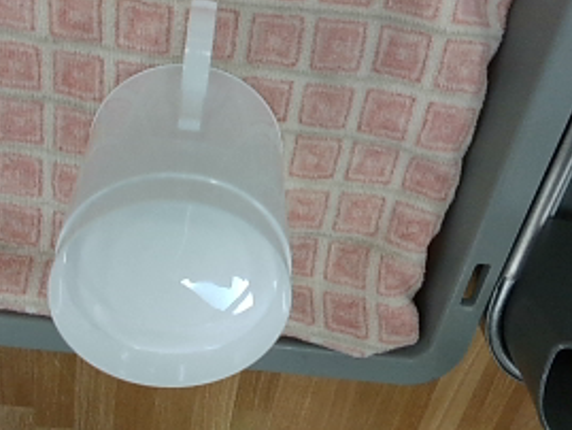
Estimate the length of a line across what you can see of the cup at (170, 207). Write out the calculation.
True size ~ 10.3 cm
Endpoints: (170, 67), (170, 386)
Apparent size = 386 - 67 = 319 px
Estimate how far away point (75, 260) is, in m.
0.172
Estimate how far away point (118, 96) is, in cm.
22.2
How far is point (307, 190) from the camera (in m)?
0.254
